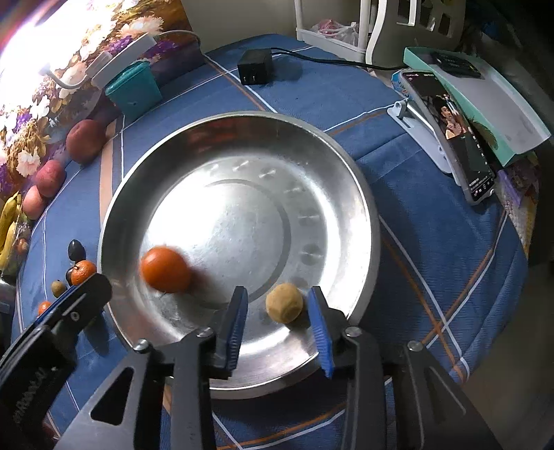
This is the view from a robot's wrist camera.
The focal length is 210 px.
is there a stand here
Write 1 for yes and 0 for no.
1

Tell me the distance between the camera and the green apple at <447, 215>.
I don't see the green apple anywhere in the frame.

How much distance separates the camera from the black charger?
Approximately 0.218 m.

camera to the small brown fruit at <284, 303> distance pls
Approximately 0.131 m.

